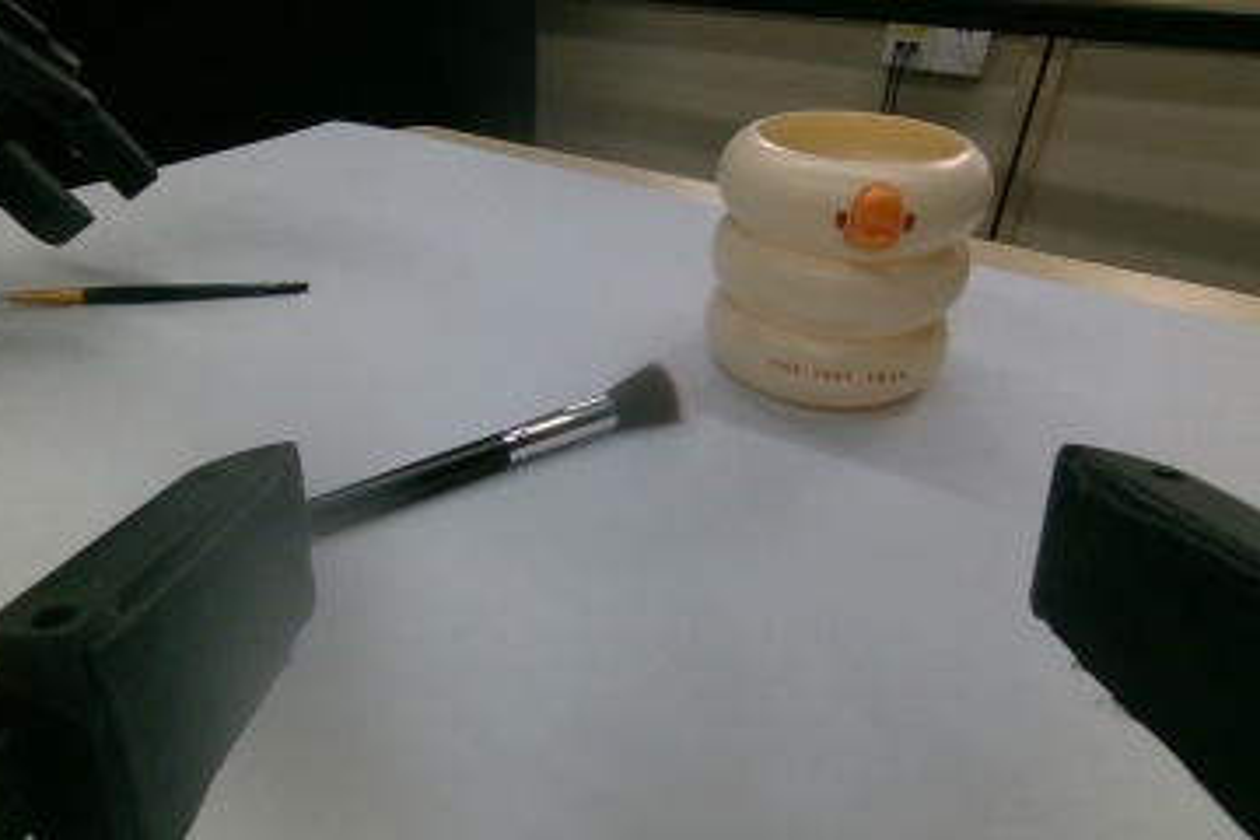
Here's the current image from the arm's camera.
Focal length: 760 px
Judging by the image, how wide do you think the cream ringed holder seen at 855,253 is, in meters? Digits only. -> 0.098
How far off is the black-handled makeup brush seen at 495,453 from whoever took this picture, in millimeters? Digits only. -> 273
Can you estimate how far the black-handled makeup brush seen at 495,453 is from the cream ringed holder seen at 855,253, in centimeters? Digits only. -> 14.6
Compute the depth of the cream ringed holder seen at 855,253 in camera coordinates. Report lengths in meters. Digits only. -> 0.268
